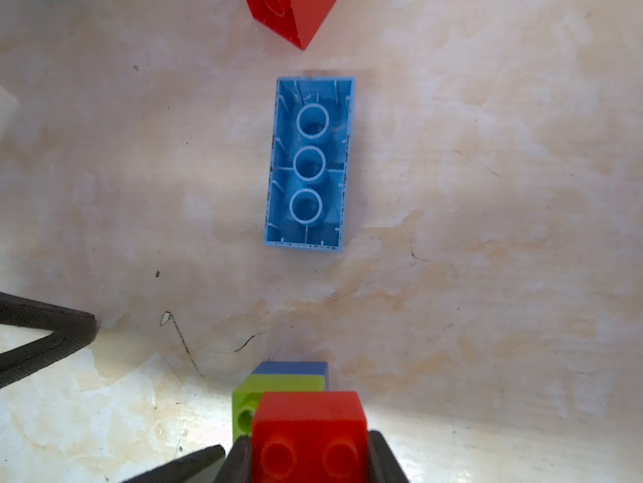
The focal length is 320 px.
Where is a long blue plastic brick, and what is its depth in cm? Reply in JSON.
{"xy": [314, 102], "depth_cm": 13.4}
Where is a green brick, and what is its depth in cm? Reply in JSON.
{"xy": [251, 390], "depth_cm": 11.8}
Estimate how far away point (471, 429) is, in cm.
13.8
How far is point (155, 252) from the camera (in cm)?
16.2
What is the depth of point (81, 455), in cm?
16.5
